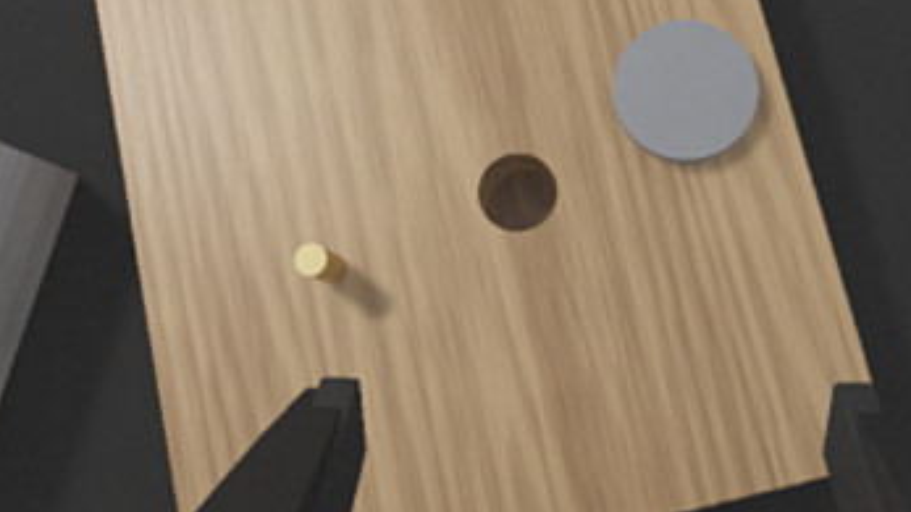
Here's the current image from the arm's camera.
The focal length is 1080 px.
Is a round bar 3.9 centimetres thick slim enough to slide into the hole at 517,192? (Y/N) N.
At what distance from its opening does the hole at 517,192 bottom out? Approximately 2.5 centimetres.
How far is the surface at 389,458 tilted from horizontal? Approximately 0°.
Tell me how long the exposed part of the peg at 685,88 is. Approximately 0.6 centimetres.
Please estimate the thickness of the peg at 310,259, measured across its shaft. Approximately 0.7 centimetres.
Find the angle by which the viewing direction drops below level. Approximately 79°.
